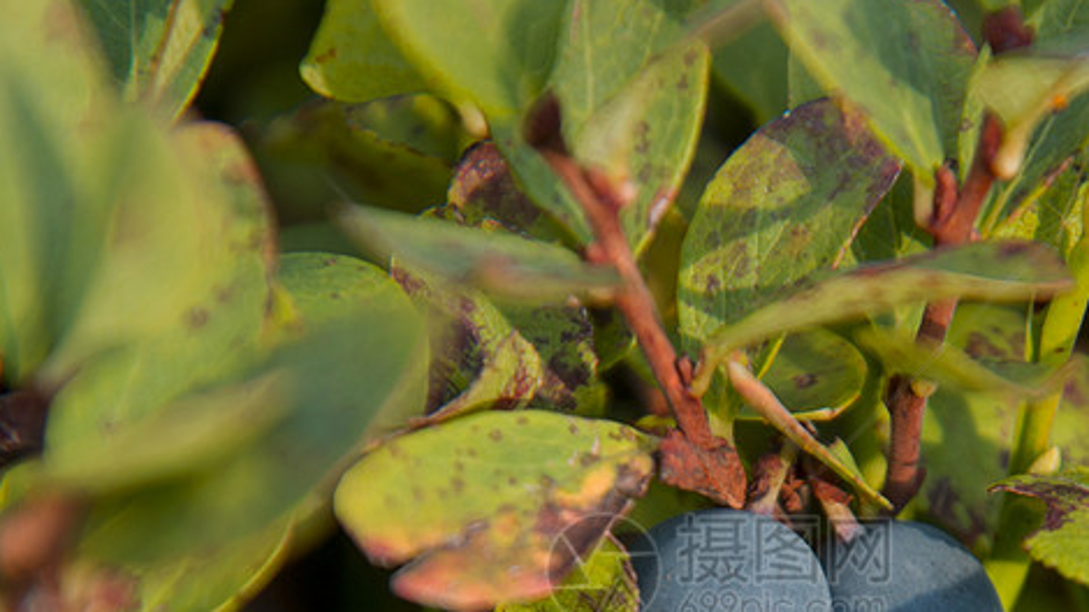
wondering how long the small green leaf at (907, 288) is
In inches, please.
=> 0.6 inches
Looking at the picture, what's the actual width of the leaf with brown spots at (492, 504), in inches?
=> 0.3 inches
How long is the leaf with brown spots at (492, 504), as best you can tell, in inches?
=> 0.5 inches
